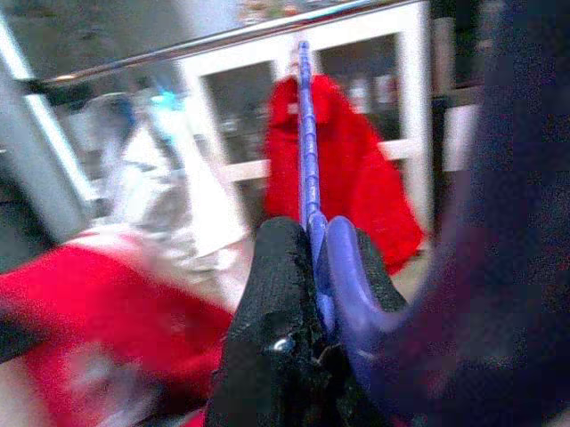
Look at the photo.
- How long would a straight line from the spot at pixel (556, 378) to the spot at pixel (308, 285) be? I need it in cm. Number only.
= 4.8
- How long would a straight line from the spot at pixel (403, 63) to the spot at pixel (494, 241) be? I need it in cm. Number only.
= 103.2
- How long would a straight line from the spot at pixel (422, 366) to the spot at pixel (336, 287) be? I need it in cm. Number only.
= 2.2
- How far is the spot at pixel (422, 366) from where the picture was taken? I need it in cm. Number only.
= 6.8
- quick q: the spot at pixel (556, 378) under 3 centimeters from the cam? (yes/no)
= no
